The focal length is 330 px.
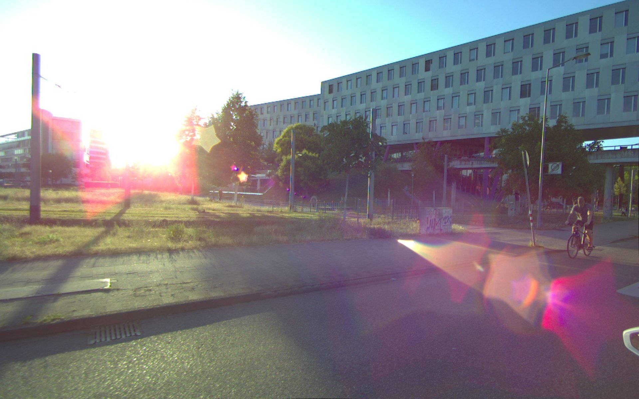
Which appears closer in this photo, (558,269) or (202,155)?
(558,269)

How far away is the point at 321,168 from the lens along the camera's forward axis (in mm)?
43284

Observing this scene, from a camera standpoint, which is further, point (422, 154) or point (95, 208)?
point (422, 154)

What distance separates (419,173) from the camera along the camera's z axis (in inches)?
1579

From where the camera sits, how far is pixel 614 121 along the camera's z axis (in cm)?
4472

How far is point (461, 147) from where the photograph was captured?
208 feet

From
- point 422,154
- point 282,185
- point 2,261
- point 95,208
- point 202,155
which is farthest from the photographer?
point 282,185

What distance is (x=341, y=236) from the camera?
1040 centimetres

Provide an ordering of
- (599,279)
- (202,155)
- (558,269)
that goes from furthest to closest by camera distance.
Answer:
(202,155), (558,269), (599,279)

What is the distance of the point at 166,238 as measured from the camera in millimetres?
8422

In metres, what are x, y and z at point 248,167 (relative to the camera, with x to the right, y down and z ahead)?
(-6.81, -3.08, 30.50)

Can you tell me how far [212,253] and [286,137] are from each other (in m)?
57.8

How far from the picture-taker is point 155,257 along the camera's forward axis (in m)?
6.62

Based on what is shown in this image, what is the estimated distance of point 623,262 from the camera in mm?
8603

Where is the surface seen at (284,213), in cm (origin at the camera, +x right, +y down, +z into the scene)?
(-224, 69, 1947)

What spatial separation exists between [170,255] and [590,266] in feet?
31.9

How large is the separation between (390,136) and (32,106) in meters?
60.9

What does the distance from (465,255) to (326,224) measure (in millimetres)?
5950

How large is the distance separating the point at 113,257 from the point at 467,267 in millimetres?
7471

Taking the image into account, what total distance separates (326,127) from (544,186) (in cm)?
2270

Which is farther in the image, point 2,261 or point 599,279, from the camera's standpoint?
point 599,279

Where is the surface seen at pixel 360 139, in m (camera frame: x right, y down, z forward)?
(1.51, -2.35, 12.89)

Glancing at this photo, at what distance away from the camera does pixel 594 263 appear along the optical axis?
8432mm
